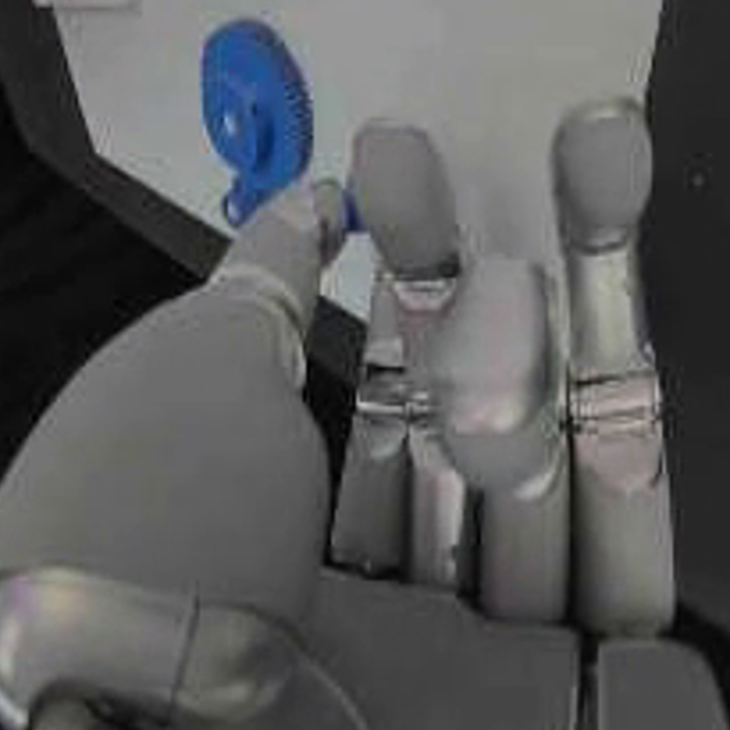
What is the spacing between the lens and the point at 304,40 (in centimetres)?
15.1

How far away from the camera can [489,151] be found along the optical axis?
5.33 inches

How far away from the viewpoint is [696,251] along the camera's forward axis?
0.12 meters

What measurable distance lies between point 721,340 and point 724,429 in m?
0.03

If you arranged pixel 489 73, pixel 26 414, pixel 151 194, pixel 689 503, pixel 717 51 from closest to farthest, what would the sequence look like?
pixel 717 51 < pixel 489 73 < pixel 689 503 < pixel 151 194 < pixel 26 414

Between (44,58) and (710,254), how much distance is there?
0.49m

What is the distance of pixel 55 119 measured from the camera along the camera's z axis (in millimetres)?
395

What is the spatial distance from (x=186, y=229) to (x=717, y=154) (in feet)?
1.00

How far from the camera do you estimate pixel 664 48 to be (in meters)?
0.09

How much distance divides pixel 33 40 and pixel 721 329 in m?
0.52

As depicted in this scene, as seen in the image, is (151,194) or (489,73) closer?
(489,73)

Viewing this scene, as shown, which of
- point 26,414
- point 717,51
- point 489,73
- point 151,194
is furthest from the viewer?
point 26,414

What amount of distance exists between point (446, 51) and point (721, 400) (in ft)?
0.40

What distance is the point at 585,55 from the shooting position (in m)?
0.10

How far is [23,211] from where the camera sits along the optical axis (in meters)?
1.06

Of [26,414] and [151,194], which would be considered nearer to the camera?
[151,194]

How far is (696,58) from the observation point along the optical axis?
9.0cm

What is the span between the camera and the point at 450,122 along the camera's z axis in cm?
13.8

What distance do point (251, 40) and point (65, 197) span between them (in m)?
1.24

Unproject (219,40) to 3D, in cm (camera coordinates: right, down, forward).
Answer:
(-5.4, -9.7, 15.7)

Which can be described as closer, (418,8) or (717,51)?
(717,51)

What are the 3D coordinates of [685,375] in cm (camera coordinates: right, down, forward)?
(10.3, 0.5, 13.7)

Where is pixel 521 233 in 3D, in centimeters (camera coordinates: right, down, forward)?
(5.0, -3.2, 14.5)
